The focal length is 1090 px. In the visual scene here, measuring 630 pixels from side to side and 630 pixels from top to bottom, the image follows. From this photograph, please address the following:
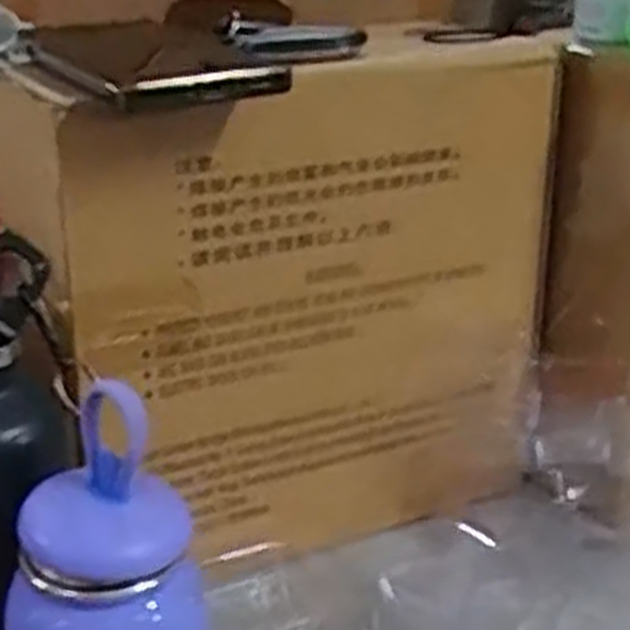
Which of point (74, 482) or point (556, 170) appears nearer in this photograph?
point (74, 482)

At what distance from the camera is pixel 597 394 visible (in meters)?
0.61

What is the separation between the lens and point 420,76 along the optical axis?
54.7cm

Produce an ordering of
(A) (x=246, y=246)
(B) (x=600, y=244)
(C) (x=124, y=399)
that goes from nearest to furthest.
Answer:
(C) (x=124, y=399), (A) (x=246, y=246), (B) (x=600, y=244)

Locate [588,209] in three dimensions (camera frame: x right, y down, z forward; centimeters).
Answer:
(15.3, -5.9, 60.9)

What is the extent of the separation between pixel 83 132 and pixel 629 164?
28.8 cm

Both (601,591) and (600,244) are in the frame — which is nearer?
(601,591)

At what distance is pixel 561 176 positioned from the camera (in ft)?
2.01

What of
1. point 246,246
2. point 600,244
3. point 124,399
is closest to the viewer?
point 124,399

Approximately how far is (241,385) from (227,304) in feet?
0.16

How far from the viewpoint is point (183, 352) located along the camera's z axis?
1.777ft

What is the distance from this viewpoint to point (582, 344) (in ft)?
2.05

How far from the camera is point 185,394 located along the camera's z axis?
1.807 feet

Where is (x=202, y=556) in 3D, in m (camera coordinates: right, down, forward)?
(-0.062, 0.132, 0.595)

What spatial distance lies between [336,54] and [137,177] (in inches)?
4.85

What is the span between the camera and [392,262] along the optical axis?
583mm

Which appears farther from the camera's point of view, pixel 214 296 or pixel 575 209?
pixel 575 209

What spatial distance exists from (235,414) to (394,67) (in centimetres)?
19.5

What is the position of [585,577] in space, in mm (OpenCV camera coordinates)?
(139, 134, 560)

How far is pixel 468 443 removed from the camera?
64.7 cm

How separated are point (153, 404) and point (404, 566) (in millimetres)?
154

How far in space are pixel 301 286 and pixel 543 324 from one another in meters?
0.17

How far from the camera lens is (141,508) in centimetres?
38.7
